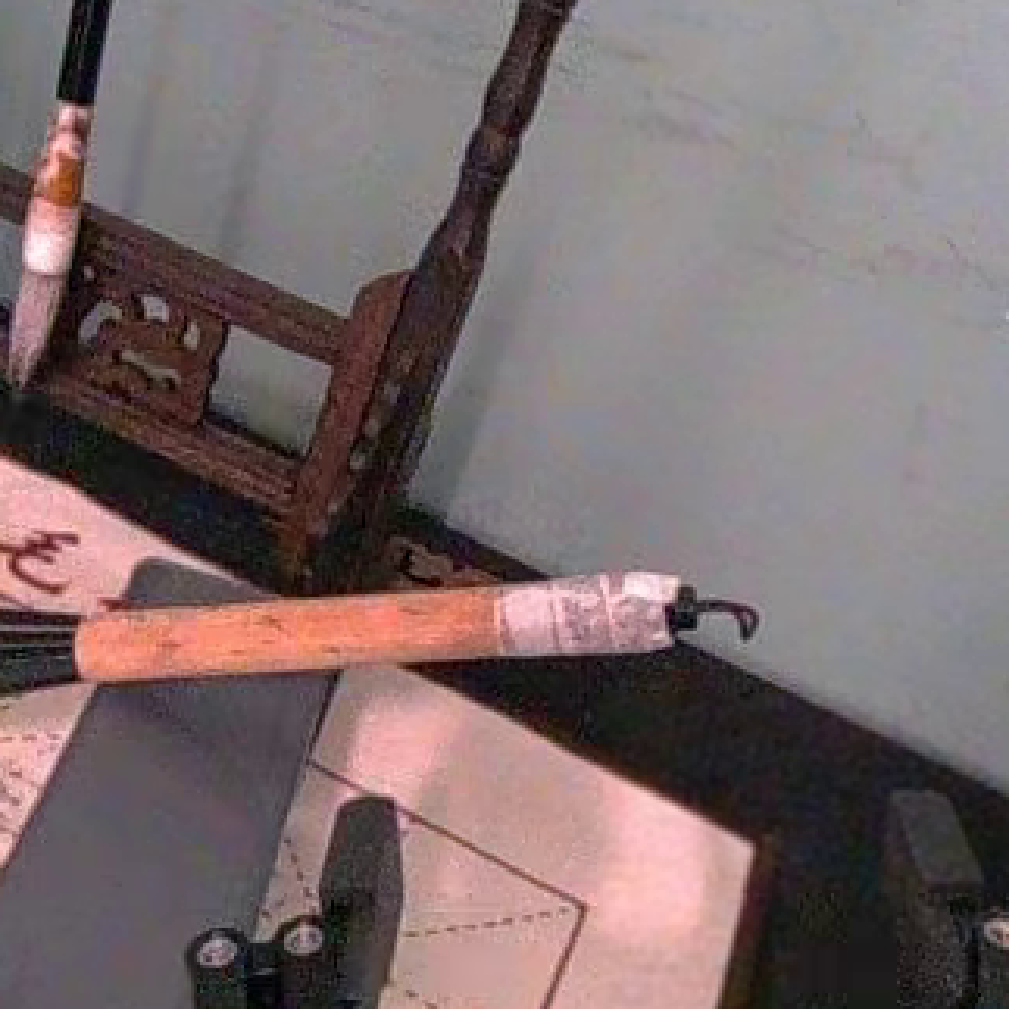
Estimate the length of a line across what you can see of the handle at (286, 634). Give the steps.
Actual size ≈ 11.2 cm
Endpoints: (75, 649), (670, 609)
Apparent size = √((670 − 75)² + (649 − 609)²) = 596 px
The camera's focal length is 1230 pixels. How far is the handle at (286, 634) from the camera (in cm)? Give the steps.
Depth = focal length × actual size ÷ apparent size = 1230 × 11.2 ÷ 596 = 23.1 cm
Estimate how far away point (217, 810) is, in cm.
22.3
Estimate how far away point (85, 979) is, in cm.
18.6
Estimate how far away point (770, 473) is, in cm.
42.4
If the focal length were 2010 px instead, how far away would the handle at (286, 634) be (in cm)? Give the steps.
Depth = focal length × actual size ÷ apparent size = 2010 × 11.2 ÷ 596 = 37.8 cm
